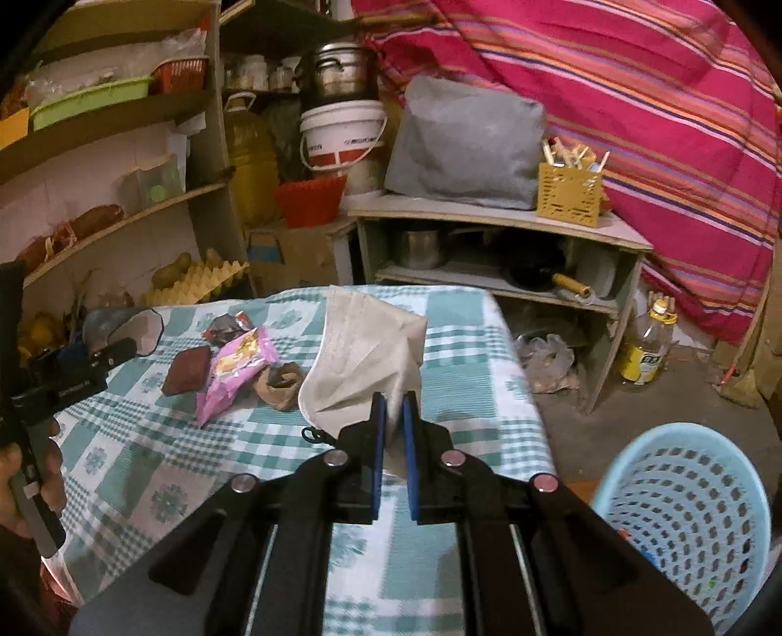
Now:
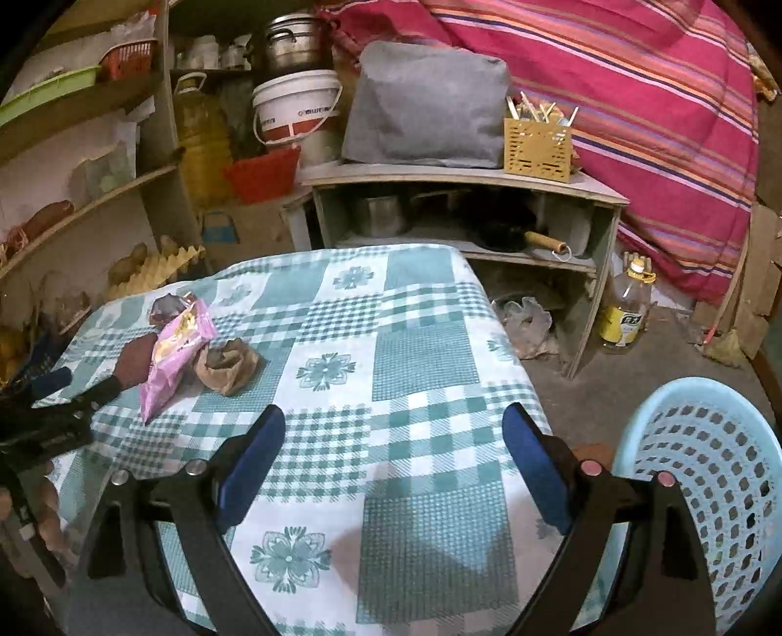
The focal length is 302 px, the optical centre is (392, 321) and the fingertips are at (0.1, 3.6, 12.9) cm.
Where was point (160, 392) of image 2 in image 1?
[219, 402]
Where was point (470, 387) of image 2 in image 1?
[488, 420]
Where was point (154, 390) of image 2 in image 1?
[214, 400]
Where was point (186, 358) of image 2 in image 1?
[249, 376]
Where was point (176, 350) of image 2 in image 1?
[239, 368]
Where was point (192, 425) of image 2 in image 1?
[248, 433]
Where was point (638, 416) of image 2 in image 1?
[623, 455]
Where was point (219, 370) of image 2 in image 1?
[279, 389]
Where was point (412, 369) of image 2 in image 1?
[442, 401]
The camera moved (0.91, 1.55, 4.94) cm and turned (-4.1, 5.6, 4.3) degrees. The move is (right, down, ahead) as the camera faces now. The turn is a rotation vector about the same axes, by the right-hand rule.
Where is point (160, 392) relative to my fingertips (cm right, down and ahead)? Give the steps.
Same point in image 1: (219, 402)
Lens distortion: too large to triangulate
Depth by eye ≈ 20.3 cm
Right of the camera ≈ -20.5 cm
Down from the camera ≈ 6.3 cm
Offset = (right, down, depth) − fingertips = (-20.5, 6.3, 20.3) − (0.1, 3.6, 12.9) = (-20.6, 2.7, 7.4) cm
Would closing now pinch that exact spot? no
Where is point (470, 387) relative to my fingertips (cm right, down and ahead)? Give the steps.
Same point in image 1: (488, 420)
Lens distortion: small
Corrected for the turn = (488, 420) rotated by (4.1, -5.6, -4.3) degrees = (461, 388)
Disparity in x = 461 − 470 = -9 px, too small to triangulate
Depth by eye ≈ 21.0 cm
Right of the camera ≈ 5.7 cm
Down from the camera ≈ 4.8 cm
Offset = (right, down, depth) − fingertips = (5.7, 4.8, 21.0) − (0.1, 3.6, 12.9) = (5.6, 1.2, 8.1) cm
Would closing now pinch that exact spot? no
